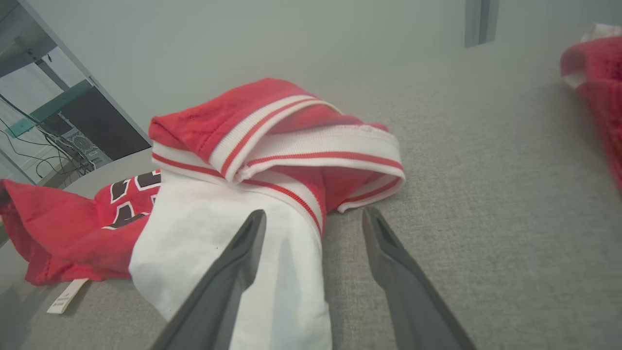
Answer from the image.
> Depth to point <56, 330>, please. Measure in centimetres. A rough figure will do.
18cm.
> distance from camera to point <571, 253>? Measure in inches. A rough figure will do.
4in, roughly.
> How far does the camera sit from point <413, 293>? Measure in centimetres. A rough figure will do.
I'd say 7cm.
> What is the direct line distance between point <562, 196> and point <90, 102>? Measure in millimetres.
Around 1388mm, point to point.
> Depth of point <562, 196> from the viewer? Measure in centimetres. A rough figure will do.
About 12cm.
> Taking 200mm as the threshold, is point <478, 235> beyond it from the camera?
No.
